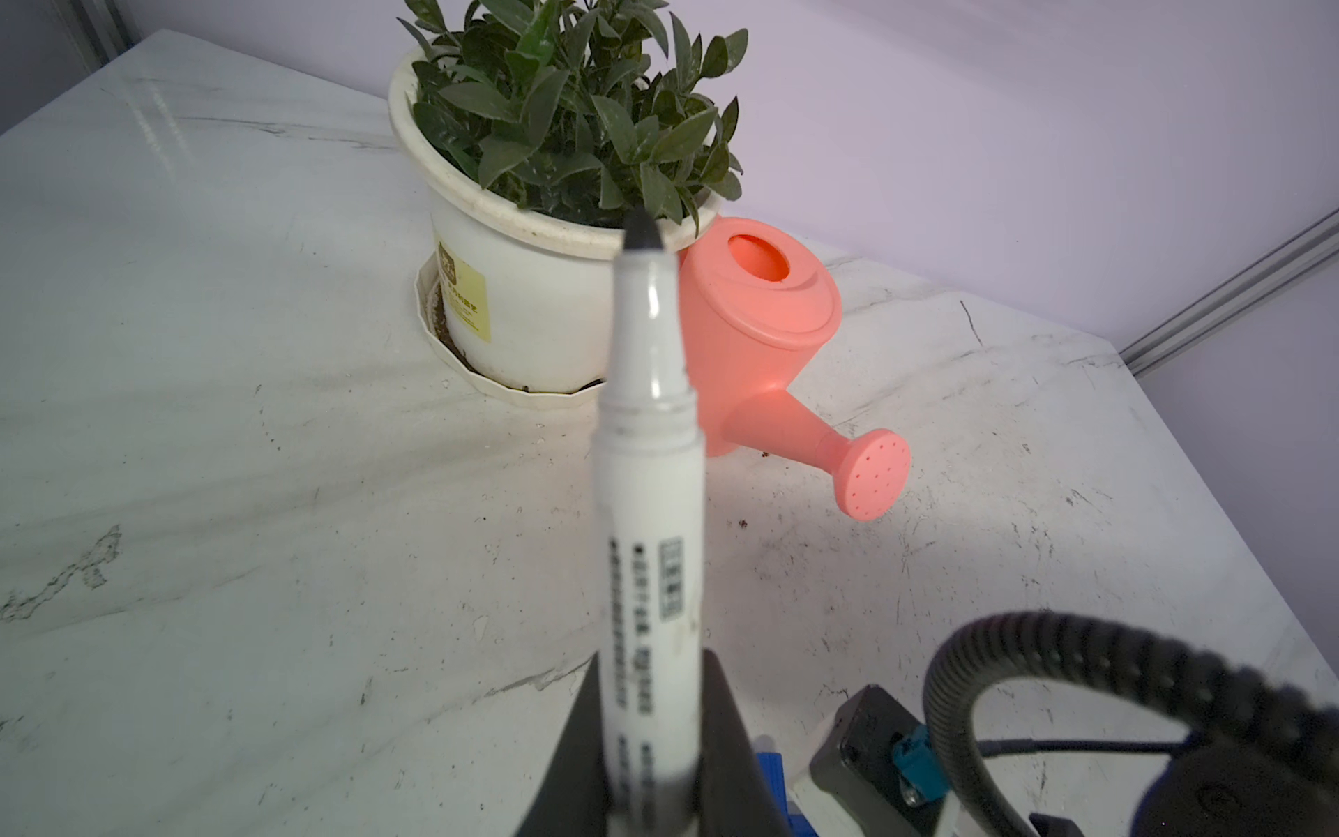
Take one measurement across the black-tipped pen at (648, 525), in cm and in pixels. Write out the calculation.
True size ~ 1.2 cm
Edges: (598, 525), (704, 525)
Apparent size = 704 - 598 = 106 px
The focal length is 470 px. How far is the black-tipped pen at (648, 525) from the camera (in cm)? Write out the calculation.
Depth = focal length * true size / apparent size = 470 * 1.2 / 106 = 5.3 cm
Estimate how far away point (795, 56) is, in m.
0.412
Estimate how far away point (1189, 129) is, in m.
0.453
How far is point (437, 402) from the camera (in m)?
0.295
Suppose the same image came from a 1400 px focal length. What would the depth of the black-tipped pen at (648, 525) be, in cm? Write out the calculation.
Depth = focal length * true size / apparent size = 1400 * 1.2 / 106 = 15.8 cm
